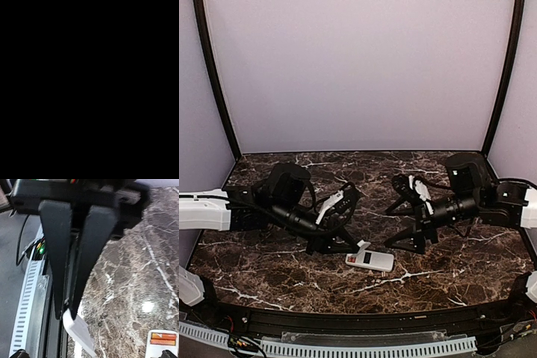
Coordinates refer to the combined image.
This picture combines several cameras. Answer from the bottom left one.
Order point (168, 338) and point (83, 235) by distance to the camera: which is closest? point (83, 235)
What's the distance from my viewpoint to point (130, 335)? ~0.299 metres
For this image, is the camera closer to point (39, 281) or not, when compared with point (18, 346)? no
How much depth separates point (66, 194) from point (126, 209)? ~0.029 metres
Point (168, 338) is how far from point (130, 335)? ~0.069 metres
